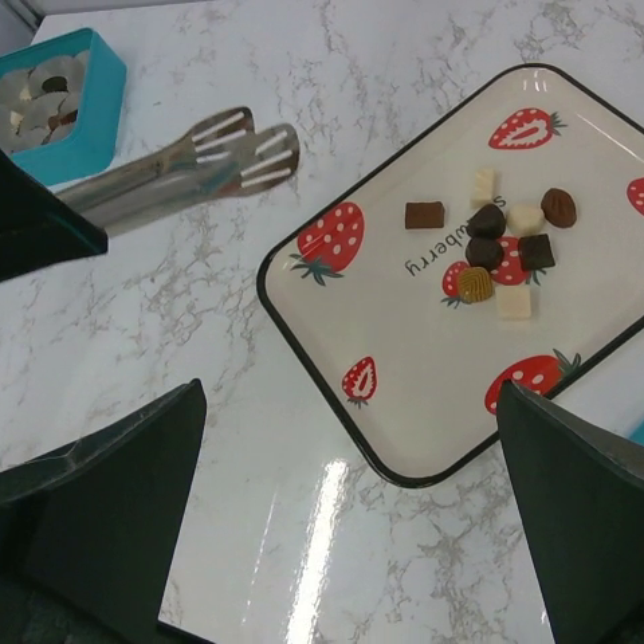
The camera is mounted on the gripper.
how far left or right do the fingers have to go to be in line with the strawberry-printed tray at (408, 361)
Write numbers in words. right by five centimetres
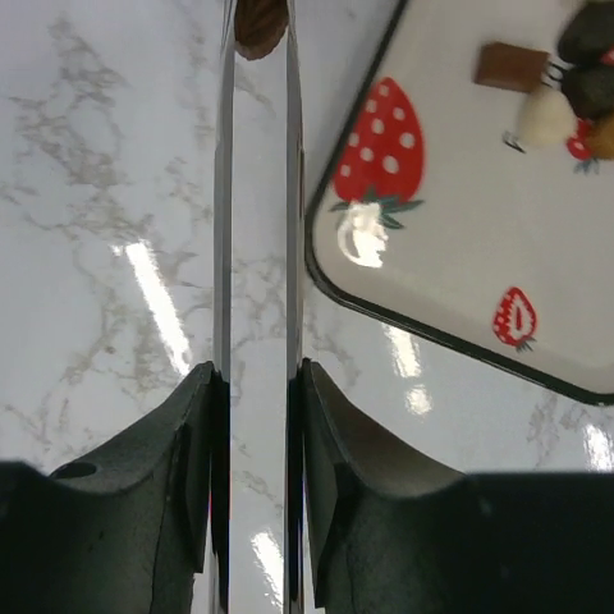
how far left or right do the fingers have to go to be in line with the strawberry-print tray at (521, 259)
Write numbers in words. right by seventeen centimetres
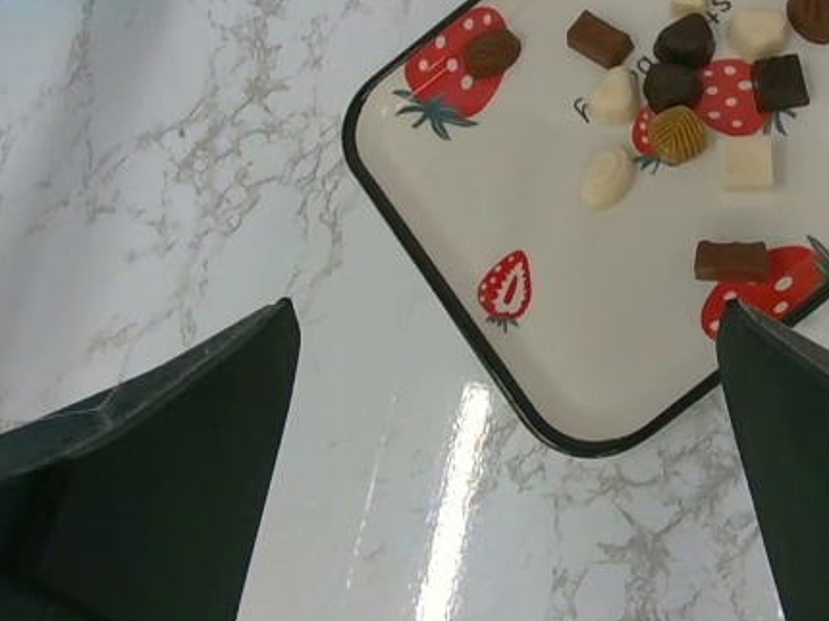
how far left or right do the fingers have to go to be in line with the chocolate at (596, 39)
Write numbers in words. right by five centimetres
